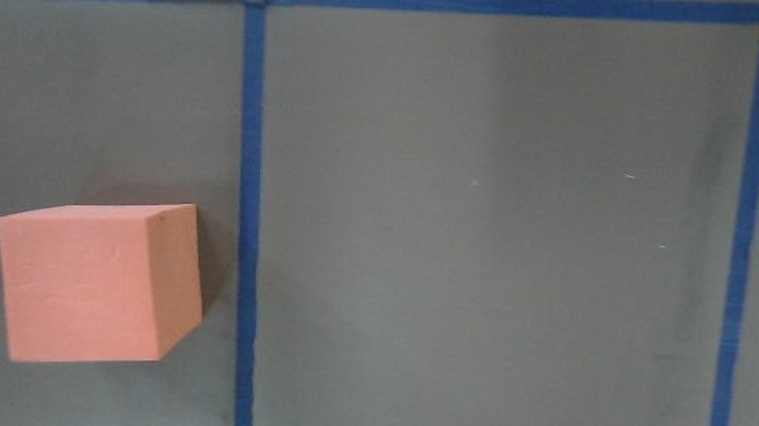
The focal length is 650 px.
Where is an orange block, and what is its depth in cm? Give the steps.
Location: (101, 280)
Edges: (2, 284), (198, 281)
Span in the image = √((198 − 2)² + (284 − 281)²) = 196 px
Actual span ≈ 8.2 cm
Depth = focal length × actual span / span in the image = 650 × 8.2 / 196 = 27.2 cm
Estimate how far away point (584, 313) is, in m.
0.325
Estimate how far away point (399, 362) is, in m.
0.328
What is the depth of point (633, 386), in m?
0.330
